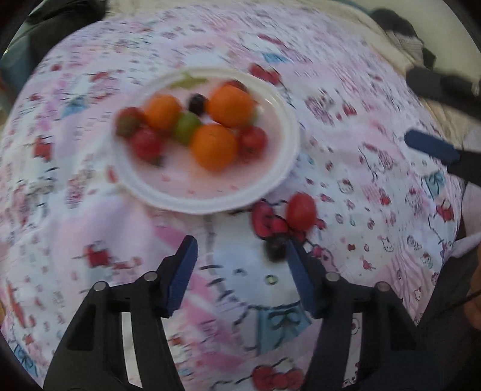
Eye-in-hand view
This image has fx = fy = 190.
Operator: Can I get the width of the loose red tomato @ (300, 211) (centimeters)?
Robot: Around 3 cm
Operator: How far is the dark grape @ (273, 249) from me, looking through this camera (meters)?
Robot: Around 0.14 m
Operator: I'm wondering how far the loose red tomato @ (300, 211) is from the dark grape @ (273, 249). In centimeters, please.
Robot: Around 4 cm
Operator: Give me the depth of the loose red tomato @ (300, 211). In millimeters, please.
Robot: Around 148 mm
